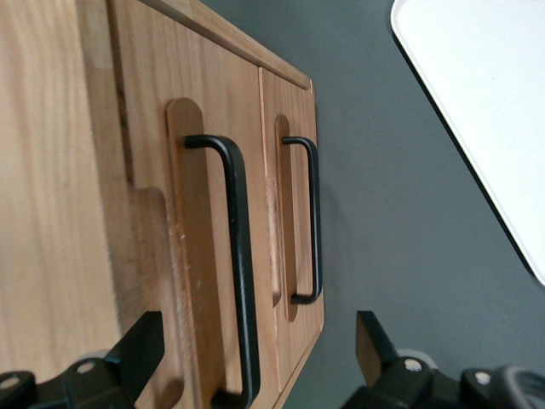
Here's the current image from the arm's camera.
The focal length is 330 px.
camera-to-surface at (485, 188) distance - 37.0 cm
camera-to-surface at (270, 203) distance - 29.8 cm
camera-to-surface at (37, 241) distance - 15.9 cm
camera-to-surface at (83, 29) distance - 13.1 cm
camera-to-surface at (352, 55) distance - 40.1 cm
camera-to-surface at (11, 302) distance - 17.6 cm
depth of the surface at (330, 374) - 48.4 cm
